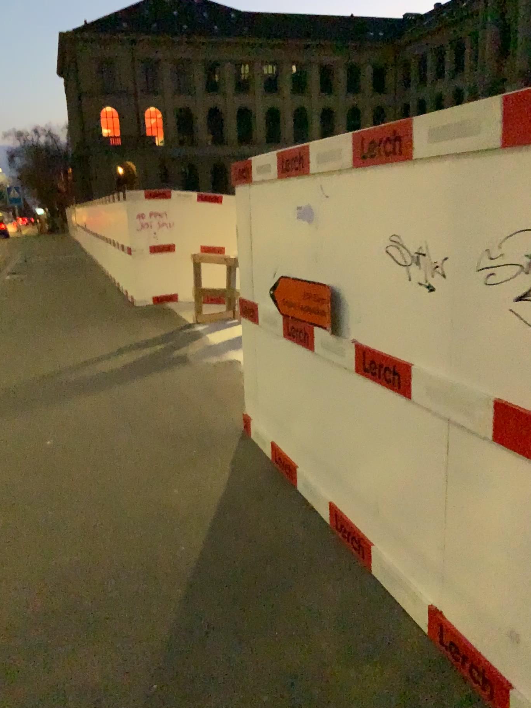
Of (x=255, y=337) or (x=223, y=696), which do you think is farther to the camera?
(x=255, y=337)

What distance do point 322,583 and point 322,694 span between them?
70 cm

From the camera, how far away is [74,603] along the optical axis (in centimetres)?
299

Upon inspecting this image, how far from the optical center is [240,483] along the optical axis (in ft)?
13.6

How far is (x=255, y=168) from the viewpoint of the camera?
4.14m

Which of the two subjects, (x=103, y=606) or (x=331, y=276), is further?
(x=331, y=276)

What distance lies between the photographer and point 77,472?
14.7 ft

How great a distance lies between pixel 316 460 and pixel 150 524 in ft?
3.47

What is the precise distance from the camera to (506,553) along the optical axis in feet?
6.94

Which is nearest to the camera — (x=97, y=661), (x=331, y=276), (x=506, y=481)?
(x=506, y=481)

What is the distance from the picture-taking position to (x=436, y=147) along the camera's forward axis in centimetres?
219

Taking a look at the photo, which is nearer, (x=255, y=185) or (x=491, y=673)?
(x=491, y=673)

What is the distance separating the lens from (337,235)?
308cm

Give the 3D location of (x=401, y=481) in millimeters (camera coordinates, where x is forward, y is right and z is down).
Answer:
(2754, 600, 560)

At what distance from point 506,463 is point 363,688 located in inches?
41.4

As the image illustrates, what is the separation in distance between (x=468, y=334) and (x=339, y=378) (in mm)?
1153

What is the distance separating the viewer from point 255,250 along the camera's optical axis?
4303 millimetres

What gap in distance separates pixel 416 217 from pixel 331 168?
2.63ft

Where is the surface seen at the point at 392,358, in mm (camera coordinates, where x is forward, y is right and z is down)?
(2708, 552, 18)

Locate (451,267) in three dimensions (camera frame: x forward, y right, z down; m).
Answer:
(2.23, 0.66, -0.31)

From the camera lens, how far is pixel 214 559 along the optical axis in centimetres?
328

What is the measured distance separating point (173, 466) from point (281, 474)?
0.80 meters

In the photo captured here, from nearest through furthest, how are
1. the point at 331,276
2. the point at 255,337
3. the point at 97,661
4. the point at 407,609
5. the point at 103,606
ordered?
1. the point at 97,661
2. the point at 407,609
3. the point at 103,606
4. the point at 331,276
5. the point at 255,337
